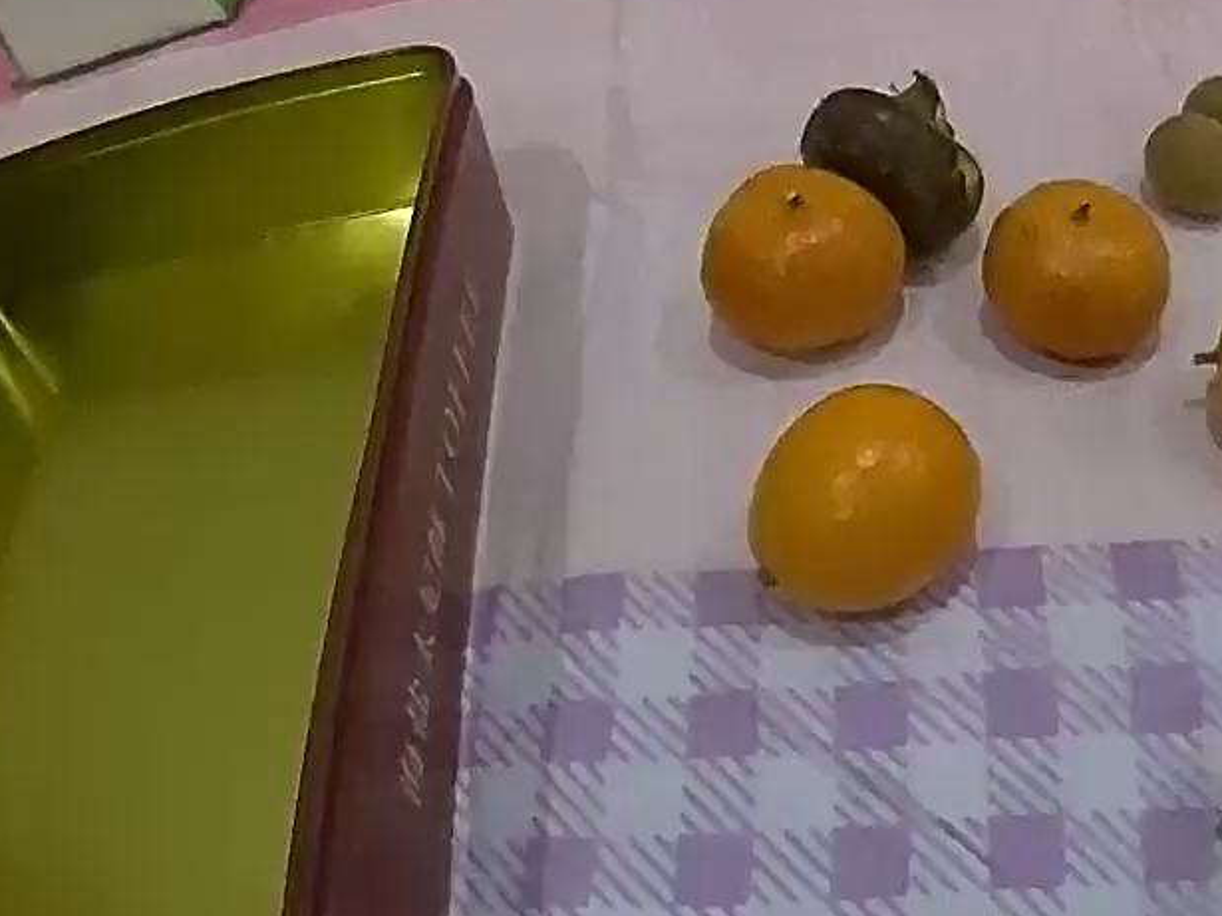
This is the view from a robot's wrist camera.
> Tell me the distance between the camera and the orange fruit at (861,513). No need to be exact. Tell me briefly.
0.20m, roughly.
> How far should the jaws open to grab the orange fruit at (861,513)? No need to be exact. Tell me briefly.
Something like 0.04m.
